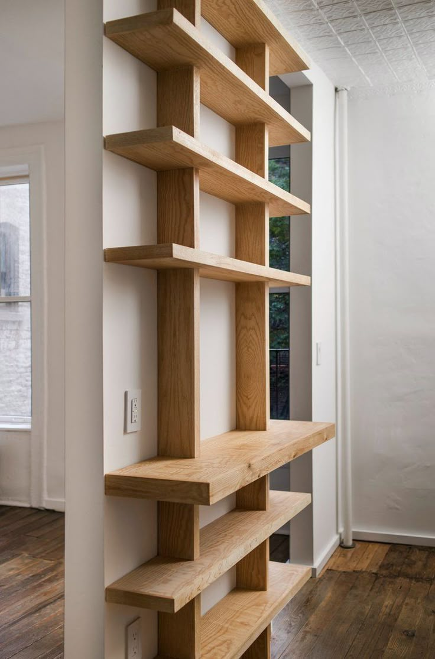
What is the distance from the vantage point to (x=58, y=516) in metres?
4.11

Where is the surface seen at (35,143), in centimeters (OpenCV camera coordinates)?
(-116, -118, 426)

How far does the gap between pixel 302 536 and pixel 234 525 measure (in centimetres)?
130

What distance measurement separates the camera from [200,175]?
6.00 feet

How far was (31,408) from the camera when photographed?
4285mm

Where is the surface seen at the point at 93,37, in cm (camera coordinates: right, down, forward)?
(-29, -68, 155)

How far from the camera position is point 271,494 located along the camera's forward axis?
2.38 m

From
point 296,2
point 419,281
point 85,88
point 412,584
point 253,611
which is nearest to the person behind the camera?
point 85,88

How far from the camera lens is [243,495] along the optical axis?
7.24 ft

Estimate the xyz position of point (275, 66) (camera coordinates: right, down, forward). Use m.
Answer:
(0.21, -0.94, 2.40)

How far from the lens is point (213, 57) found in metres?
1.66

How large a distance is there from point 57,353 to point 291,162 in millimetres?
1919

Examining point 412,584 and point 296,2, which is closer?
point 296,2

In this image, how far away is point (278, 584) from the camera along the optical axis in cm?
219

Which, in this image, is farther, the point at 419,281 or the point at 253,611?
the point at 419,281

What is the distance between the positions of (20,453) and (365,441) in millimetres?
2193

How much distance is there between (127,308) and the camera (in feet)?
5.32

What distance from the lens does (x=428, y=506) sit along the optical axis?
363 centimetres

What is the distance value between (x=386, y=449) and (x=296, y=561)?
0.87 metres

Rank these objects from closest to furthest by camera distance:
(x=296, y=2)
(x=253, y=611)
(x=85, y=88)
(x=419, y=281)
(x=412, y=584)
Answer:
1. (x=85, y=88)
2. (x=253, y=611)
3. (x=296, y=2)
4. (x=412, y=584)
5. (x=419, y=281)

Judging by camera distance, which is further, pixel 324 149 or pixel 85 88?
pixel 324 149

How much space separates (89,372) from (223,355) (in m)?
0.69

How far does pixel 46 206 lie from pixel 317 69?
1.90m
